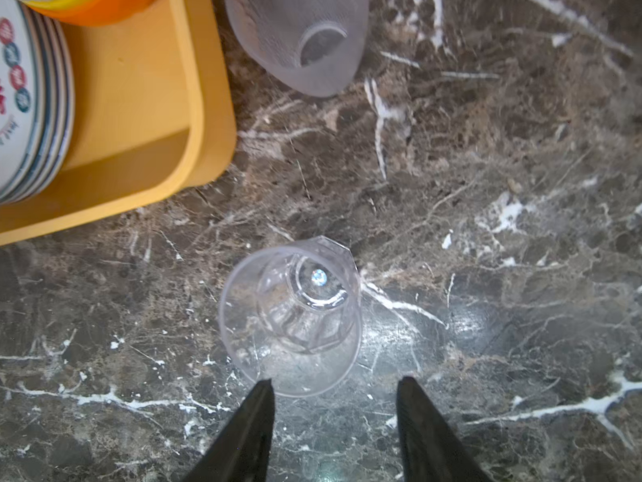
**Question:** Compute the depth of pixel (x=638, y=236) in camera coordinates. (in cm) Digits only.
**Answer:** 17.8

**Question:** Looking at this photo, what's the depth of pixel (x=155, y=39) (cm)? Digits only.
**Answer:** 23.0

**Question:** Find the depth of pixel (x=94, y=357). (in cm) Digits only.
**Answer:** 31.4

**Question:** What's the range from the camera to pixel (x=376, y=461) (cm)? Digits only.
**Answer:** 25.7

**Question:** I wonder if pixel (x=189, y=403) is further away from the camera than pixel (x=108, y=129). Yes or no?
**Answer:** Yes.

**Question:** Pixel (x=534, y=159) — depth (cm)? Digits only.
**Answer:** 18.6

